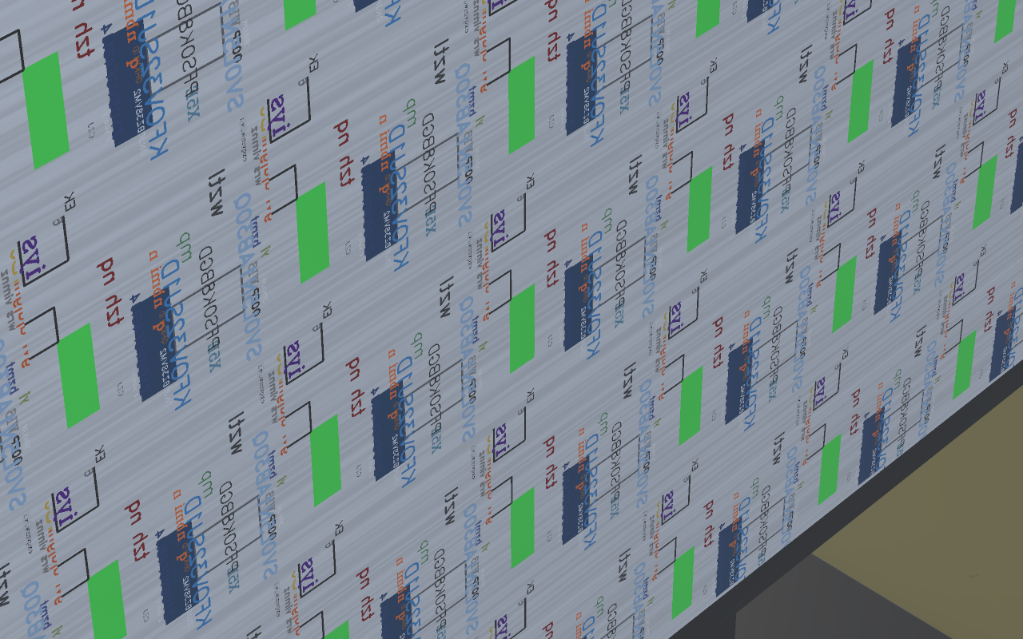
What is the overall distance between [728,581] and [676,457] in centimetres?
6.0

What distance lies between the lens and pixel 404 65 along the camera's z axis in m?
0.55

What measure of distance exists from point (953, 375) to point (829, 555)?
121mm

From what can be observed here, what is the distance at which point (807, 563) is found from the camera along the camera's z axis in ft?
2.87

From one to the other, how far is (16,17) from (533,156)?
5.89 inches

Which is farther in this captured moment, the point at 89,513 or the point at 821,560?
the point at 821,560

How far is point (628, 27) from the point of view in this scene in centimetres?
60.3

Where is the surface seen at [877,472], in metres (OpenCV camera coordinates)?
(0.095, 0.040, 0.778)

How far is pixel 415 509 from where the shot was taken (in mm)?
623

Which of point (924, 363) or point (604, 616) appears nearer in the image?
point (604, 616)

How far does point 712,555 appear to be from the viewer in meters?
0.73

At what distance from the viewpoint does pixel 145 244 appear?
0.52m

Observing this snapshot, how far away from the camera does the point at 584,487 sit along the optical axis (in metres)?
0.67

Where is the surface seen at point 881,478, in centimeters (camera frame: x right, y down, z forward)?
(9.6, 4.1, 78.2)

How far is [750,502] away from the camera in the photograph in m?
0.73

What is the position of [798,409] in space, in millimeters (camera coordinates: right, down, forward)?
(69, 22, 729)

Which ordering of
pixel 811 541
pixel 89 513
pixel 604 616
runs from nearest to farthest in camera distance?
pixel 89 513 < pixel 604 616 < pixel 811 541

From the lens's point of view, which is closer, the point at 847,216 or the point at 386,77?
the point at 386,77

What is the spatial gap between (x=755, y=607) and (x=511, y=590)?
207 millimetres

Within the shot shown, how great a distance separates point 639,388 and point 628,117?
0.08 metres

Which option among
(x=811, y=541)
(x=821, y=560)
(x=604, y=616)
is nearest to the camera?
(x=604, y=616)

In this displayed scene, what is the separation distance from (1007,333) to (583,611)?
0.17m

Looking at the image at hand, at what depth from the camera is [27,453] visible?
1.715 feet
